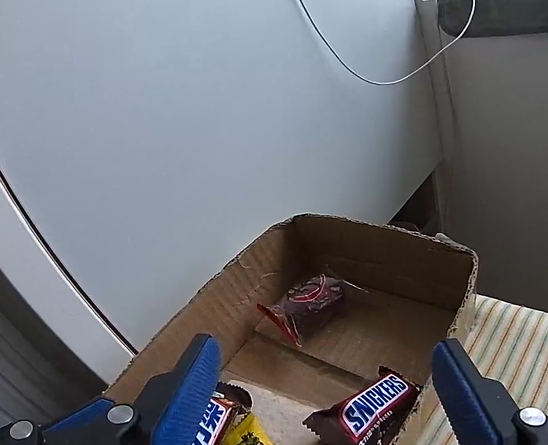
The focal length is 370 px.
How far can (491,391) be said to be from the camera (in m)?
0.07

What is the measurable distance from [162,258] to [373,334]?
194mm

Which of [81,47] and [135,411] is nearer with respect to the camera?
[135,411]

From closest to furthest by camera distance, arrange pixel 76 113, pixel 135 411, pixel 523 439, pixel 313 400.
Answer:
1. pixel 523 439
2. pixel 135 411
3. pixel 313 400
4. pixel 76 113

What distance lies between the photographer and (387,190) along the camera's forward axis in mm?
551

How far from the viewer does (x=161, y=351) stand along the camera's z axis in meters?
0.24

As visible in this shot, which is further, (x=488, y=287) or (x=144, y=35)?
(x=488, y=287)

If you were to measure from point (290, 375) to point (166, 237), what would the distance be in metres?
0.16

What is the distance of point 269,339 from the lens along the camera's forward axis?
0.28 meters

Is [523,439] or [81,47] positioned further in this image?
[81,47]

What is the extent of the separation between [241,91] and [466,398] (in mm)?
330

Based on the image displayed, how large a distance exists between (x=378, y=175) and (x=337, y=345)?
335mm

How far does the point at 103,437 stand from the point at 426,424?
0.19 meters

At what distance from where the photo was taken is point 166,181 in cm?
31.2

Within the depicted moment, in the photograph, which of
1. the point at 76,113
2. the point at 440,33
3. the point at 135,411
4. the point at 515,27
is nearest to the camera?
the point at 135,411

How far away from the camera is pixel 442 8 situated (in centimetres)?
47.8

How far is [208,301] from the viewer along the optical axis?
0.27m

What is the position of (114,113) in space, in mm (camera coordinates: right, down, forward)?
(-130, -87, 267)

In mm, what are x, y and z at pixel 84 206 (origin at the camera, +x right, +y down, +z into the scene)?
(-152, -14, 264)

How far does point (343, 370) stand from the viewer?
233mm

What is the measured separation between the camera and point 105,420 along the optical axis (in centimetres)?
7.1

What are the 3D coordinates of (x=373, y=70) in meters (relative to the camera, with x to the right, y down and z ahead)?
(0.133, -0.215, 0.470)

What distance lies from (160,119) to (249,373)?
21.8 cm
